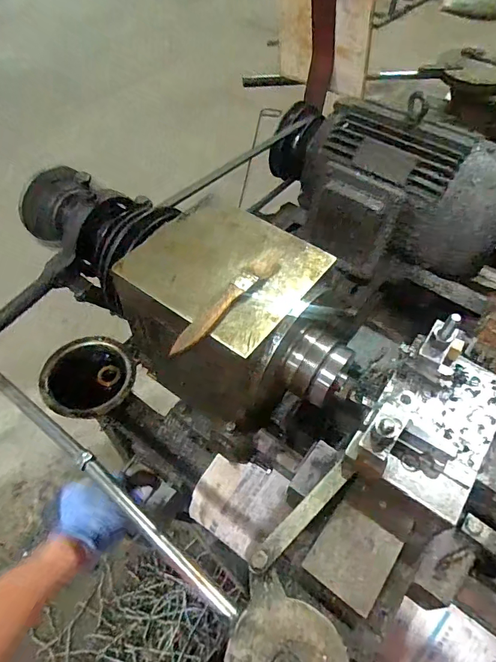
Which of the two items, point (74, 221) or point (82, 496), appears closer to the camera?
point (74, 221)

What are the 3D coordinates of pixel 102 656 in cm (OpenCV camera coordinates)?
(-35.4, 79.6, 104.4)

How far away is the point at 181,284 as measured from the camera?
41.9cm

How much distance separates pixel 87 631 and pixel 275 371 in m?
1.062

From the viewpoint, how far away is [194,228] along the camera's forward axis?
0.464 meters

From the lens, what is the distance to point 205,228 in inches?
18.26

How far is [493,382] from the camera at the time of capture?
1.535ft

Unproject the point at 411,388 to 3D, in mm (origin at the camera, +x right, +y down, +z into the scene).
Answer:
(176, 62, 461)

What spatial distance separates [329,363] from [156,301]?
7.02 inches

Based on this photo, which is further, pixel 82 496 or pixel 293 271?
pixel 82 496

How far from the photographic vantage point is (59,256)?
0.521 m

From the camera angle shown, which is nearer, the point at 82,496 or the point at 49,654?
the point at 82,496

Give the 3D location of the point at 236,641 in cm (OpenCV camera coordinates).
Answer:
(-1.0, 25.8, 35.4)

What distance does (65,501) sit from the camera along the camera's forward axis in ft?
1.822

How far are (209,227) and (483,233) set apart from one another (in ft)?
1.209

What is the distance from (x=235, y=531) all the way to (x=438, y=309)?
2.912 feet

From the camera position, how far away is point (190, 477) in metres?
0.628

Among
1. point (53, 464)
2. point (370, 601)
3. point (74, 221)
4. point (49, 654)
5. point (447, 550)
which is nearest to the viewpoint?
point (370, 601)

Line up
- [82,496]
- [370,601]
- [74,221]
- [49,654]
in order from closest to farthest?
[370,601], [74,221], [82,496], [49,654]

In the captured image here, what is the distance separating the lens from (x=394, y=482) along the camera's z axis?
0.399m

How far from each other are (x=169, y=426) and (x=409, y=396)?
1.167 feet

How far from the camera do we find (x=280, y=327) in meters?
0.389

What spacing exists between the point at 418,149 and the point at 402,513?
469 mm
